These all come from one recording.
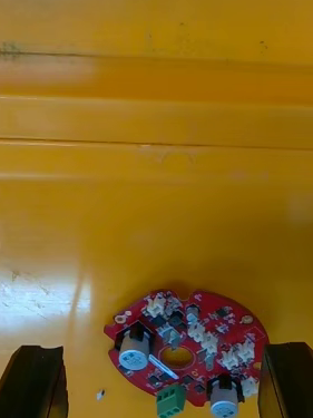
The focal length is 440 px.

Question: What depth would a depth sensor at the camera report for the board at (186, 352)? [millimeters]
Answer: 266 millimeters.

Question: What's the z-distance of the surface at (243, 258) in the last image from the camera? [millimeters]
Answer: 244 millimeters.

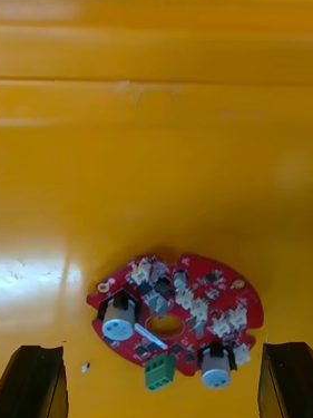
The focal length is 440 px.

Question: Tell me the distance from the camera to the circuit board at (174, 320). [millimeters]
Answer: 249 millimeters.

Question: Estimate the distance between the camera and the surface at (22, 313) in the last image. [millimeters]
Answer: 247 millimeters.

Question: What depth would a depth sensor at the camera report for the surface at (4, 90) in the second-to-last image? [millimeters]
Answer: 143 millimeters.

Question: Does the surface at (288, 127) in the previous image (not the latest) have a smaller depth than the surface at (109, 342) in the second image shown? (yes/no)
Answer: Yes.

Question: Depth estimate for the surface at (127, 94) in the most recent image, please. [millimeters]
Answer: 126 millimeters.

